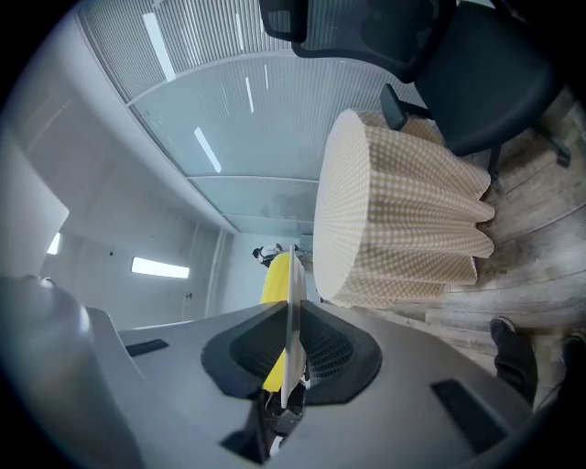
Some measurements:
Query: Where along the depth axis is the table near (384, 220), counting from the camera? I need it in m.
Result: 0.301 metres
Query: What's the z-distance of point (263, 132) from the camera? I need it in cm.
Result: 92.8 centimetres
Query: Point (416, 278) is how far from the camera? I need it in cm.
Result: 33.5 centimetres
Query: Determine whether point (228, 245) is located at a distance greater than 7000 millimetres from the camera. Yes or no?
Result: no
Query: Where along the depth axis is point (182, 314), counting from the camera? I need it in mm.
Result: 2300 millimetres
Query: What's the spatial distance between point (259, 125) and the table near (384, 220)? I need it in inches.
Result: 42.2 inches
